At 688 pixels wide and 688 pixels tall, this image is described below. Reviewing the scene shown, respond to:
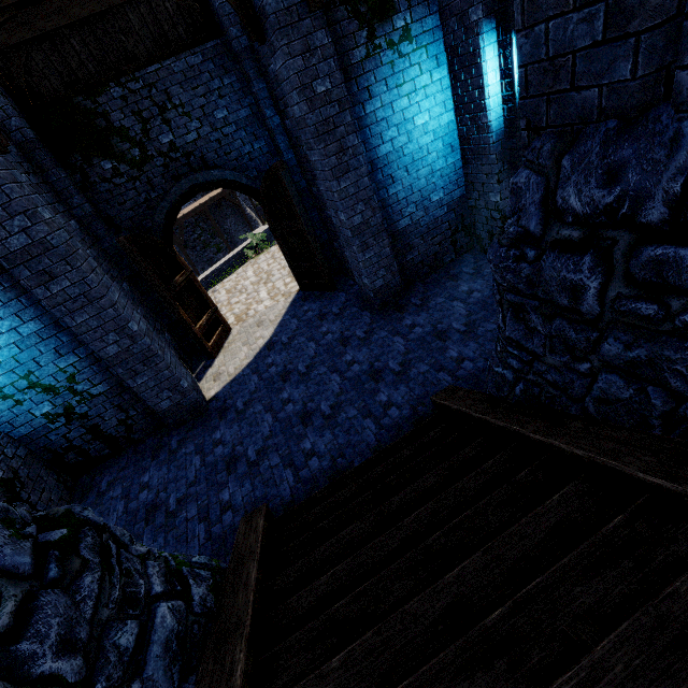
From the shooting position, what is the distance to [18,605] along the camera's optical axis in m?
1.88

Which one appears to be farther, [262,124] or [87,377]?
[262,124]

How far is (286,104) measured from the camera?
7238mm

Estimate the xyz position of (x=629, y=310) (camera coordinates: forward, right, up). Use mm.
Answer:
(2098, 1740, 206)

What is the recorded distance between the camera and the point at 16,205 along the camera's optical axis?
490 cm

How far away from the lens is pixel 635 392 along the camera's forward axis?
7.70 ft

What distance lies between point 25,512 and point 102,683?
3.90 ft

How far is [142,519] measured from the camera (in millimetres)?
5758

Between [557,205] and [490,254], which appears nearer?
[557,205]

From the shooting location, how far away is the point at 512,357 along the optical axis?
10.8ft

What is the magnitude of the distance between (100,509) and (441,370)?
668 centimetres

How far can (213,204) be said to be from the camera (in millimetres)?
30500

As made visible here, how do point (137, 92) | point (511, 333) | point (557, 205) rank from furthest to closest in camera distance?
point (137, 92), point (511, 333), point (557, 205)

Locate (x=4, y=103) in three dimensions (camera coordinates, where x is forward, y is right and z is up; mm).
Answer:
(6352, -6262, 4436)

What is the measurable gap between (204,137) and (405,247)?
538 cm

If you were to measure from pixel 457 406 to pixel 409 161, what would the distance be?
546 centimetres

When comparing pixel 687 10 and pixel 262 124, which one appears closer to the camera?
pixel 687 10

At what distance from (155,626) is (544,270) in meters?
3.75

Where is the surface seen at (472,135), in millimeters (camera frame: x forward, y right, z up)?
(6848, 2557, 4141)

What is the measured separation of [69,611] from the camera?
204 cm

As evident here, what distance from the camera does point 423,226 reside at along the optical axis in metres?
7.93

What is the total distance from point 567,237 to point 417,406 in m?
3.69

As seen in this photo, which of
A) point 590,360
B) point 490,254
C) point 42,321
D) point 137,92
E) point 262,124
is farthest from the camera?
point 262,124
